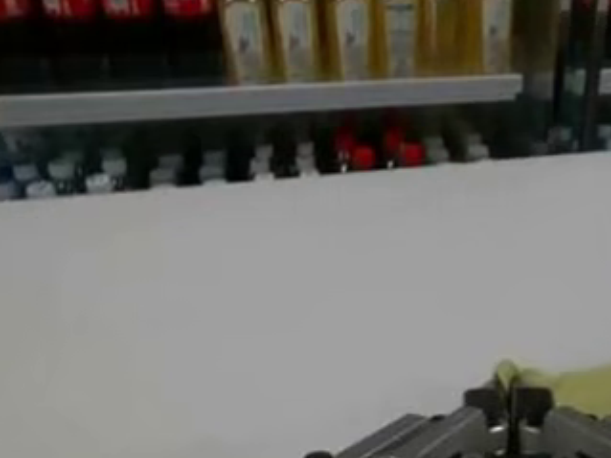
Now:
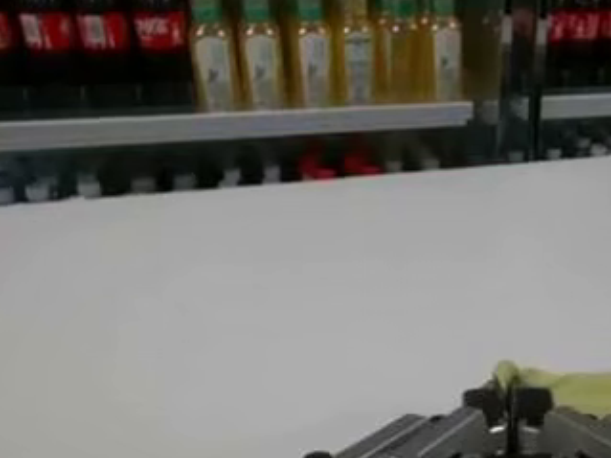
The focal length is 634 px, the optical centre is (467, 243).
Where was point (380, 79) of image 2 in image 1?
[423, 49]
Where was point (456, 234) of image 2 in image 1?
[536, 244]
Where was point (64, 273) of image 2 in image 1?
[69, 291]
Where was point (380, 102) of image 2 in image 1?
[422, 74]
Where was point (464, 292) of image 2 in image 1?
[556, 325]
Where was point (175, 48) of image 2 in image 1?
[203, 15]
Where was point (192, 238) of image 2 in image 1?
[222, 246]
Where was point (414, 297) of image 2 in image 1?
[495, 332]
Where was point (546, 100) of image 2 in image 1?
[605, 74]
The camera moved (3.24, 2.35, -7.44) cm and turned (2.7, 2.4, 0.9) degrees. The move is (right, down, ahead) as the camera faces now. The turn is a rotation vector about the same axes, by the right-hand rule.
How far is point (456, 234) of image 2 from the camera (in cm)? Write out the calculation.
In image 1: (536, 244)
Lens distortion: small
Corrected for the turn = (536, 244) rotated by (-2.7, -2.4, -0.9) degrees = (510, 273)
Disparity in x = 510 − 456 = 54 px
Pixels from centre = 510 − 467 = 43 px
Depth = (focal length × move right − pixels from centre × move ahead) / disparity = (634 × 3.24 − 43 × (-7.44)) / 54 = (2054.16 − (-319.92)) / 54 = 2374.08 / 54 = 44.0 cm
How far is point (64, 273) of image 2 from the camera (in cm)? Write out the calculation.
In image 1: (69, 291)
Lens distortion: small
Corrected for the turn = (69, 291) rotated by (-2.7, -2.4, -0.9) degrees = (30, 330)
Disparity in y = 330 − 273 = 57 px
Pixels from centre = 330 − 243 = 87 px
Depth = (focal length × move down − pixels from centre × move ahead) / disparity = (634 × 2.35 − 87 × (-7.44)) / 57 = (1489.9 − (-647.28)) / 57 = 2137.18 / 57 = 37.5 cm
